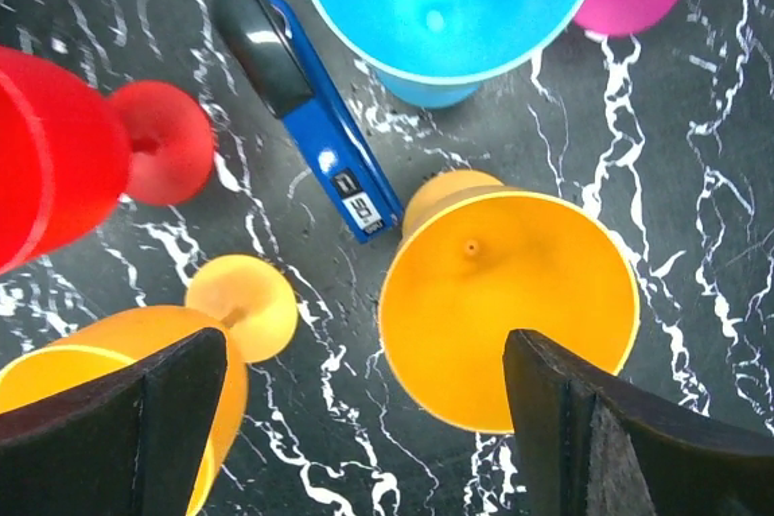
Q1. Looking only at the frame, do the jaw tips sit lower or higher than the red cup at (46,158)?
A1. lower

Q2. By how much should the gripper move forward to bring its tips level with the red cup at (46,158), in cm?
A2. 5

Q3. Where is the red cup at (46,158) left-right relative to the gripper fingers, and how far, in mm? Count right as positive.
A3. -99

